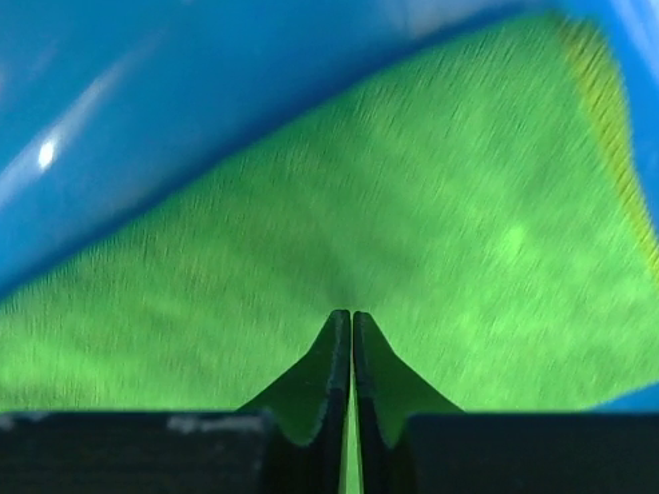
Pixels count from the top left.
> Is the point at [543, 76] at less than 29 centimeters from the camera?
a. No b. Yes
b.
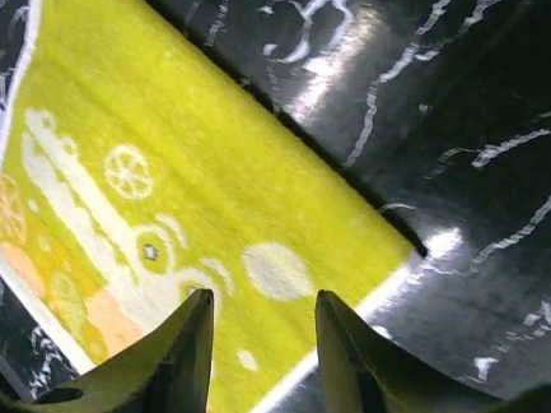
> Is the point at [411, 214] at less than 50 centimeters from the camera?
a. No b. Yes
b.
